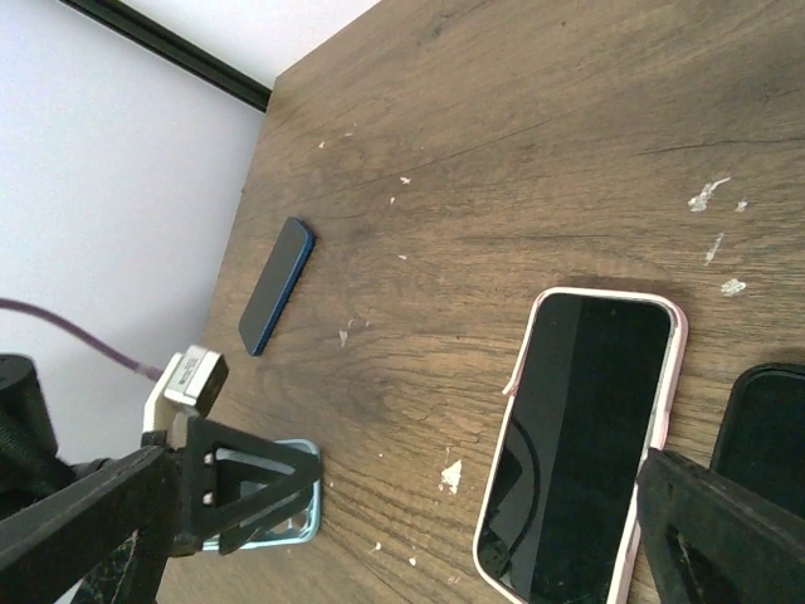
To keep away from the phone case at [658, 424], should the gripper head left or head right?
Left
To place the smaller black phone at [759, 453] at the horizontal centre of the image, should we move it left or right?
Left
